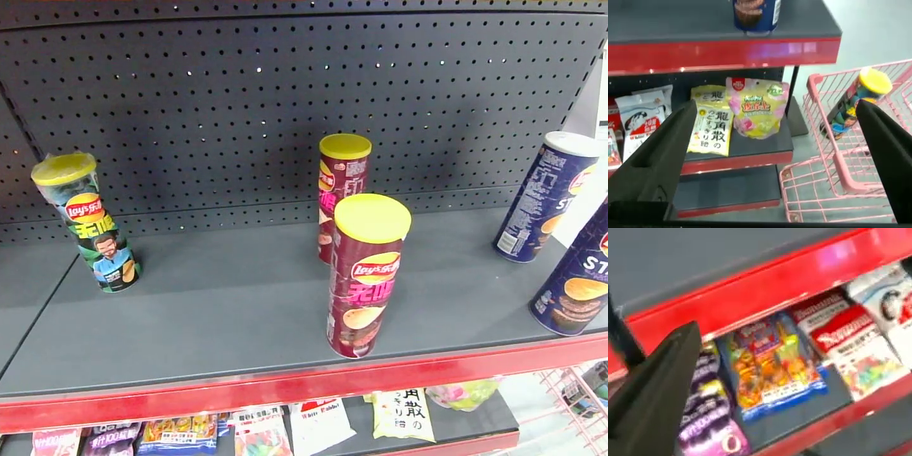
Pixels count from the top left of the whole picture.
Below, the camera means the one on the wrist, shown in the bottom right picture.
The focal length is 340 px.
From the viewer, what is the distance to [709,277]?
270 millimetres

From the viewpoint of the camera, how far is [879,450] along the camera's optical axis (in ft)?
3.130

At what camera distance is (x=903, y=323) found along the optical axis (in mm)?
656

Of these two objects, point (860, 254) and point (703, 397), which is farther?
point (703, 397)

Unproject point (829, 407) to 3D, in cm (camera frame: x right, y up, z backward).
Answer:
(13.1, -12.4, -62.6)

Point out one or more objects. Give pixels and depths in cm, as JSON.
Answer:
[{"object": "snack bags", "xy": [777, 366], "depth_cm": 65.6}]

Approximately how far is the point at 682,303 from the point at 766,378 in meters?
0.396

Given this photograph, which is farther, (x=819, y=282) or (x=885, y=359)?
(x=885, y=359)

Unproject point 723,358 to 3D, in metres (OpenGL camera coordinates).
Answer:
(-0.067, -0.034, -0.685)

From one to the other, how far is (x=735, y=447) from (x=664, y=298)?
40.6 centimetres

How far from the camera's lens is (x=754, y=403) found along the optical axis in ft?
2.055

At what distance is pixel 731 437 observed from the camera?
2.028ft

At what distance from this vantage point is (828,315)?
700 mm

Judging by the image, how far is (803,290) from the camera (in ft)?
0.945

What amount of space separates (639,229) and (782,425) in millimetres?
419

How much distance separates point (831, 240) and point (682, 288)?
12.3 centimetres

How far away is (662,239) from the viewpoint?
0.307 m

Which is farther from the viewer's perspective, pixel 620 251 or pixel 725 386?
pixel 725 386
